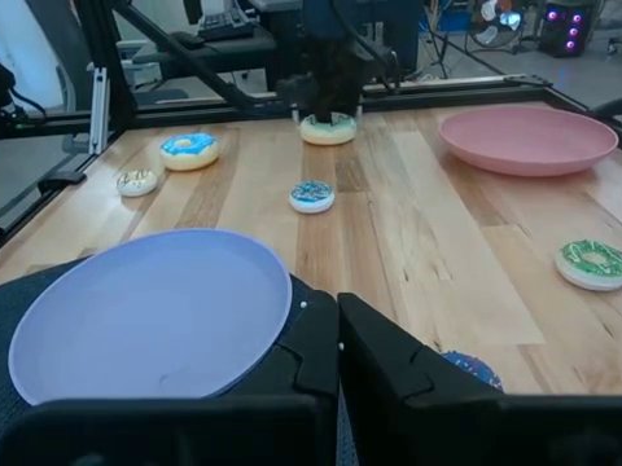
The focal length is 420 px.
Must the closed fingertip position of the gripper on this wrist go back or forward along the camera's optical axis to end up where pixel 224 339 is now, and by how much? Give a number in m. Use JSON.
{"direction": "forward", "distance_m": 0.180}

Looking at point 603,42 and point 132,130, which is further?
point 603,42

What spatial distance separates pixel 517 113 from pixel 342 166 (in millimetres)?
266

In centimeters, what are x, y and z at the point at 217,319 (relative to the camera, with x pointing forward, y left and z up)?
(30.9, 7.0, -6.4)

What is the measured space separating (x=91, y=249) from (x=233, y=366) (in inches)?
9.69

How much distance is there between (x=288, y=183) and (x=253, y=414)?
1.603 ft

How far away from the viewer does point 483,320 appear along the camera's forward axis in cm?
30.9

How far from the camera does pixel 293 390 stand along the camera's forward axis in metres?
0.059

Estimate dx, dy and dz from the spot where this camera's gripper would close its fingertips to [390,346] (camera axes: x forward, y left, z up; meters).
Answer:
(-0.035, -0.008, -0.001)

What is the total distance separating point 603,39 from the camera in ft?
11.907

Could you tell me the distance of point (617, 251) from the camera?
0.337m

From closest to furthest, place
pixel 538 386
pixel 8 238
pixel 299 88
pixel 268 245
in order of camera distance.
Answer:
pixel 538 386, pixel 268 245, pixel 8 238, pixel 299 88

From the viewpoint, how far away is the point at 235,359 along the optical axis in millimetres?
265

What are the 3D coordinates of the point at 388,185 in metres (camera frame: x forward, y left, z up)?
(0.492, -0.089, 0.055)

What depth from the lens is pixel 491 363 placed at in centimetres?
27.7

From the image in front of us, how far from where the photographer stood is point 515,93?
2.318 ft

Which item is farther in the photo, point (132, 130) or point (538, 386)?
point (132, 130)

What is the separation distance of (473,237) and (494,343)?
131mm

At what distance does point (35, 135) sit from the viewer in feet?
2.389

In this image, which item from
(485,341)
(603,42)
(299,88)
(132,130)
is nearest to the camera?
(485,341)

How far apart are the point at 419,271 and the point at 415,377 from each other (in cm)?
30.6

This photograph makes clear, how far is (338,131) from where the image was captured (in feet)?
1.981

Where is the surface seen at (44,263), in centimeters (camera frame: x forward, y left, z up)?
(39.9, 26.2, -3.0)

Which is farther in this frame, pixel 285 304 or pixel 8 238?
pixel 8 238

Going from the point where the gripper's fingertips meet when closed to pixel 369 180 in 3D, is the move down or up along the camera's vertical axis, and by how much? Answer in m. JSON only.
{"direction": "up", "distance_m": 0.082}

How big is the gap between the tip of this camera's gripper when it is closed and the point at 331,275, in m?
0.254

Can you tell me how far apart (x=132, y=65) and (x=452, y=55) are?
308.3cm
